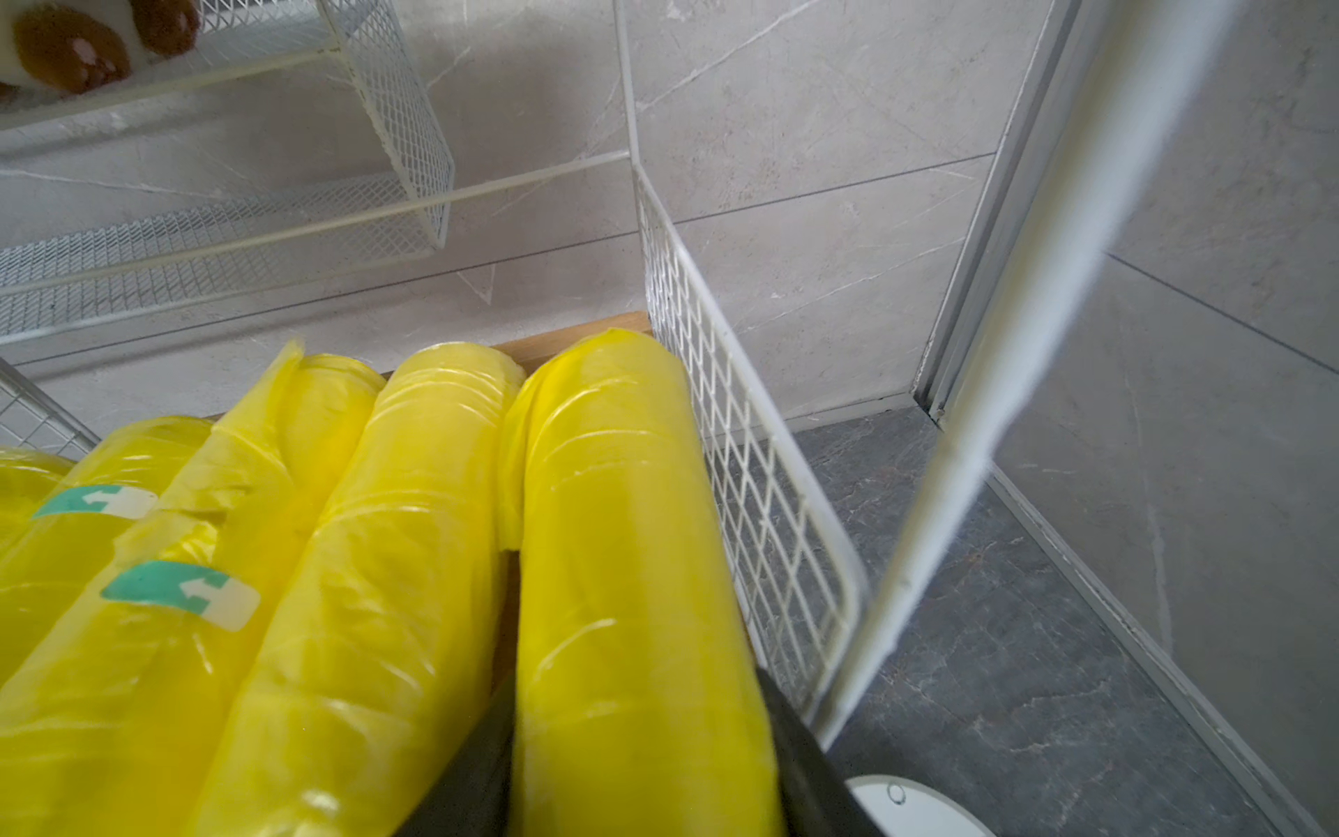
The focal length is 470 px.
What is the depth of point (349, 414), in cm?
16.4
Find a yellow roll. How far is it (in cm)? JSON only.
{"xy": [360, 704], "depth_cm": 8.4}
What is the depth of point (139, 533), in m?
0.12
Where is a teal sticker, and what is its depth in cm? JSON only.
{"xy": [202, 591], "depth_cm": 11.0}
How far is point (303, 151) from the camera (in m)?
0.30
